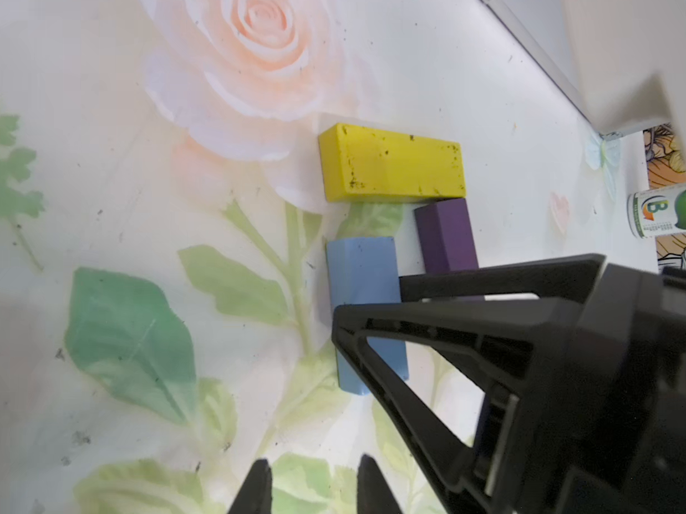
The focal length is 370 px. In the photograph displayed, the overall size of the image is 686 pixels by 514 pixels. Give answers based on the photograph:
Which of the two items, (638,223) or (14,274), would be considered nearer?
(14,274)

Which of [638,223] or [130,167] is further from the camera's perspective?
[638,223]

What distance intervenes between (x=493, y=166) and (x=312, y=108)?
0.501 ft

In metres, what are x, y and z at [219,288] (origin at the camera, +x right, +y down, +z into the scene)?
(-0.045, 0.011, 0.131)

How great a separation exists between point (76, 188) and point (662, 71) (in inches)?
5.97

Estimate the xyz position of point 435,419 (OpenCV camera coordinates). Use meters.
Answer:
(0.032, 0.053, 0.130)

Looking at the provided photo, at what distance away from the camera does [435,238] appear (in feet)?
0.658

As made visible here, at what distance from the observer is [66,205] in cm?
10.4

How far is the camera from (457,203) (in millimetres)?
208

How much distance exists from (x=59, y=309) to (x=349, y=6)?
181mm

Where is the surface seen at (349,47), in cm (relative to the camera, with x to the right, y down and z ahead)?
(0.2, -9.7, 18.9)

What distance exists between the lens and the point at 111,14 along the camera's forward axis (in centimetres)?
12.0

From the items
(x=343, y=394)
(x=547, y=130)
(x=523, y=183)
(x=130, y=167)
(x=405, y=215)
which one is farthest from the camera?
(x=547, y=130)

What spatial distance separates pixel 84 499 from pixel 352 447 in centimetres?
10.0

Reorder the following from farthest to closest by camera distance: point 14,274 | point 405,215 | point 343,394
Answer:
1. point 405,215
2. point 343,394
3. point 14,274

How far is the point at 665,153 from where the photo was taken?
573mm

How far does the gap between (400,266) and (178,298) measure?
0.367 feet

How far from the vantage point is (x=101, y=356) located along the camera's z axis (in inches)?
4.15

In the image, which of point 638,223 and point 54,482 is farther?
point 638,223

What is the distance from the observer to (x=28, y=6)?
10.5 cm

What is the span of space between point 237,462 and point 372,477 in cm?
6.5

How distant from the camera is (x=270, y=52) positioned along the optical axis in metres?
0.159

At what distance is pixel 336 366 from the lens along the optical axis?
16.0 cm
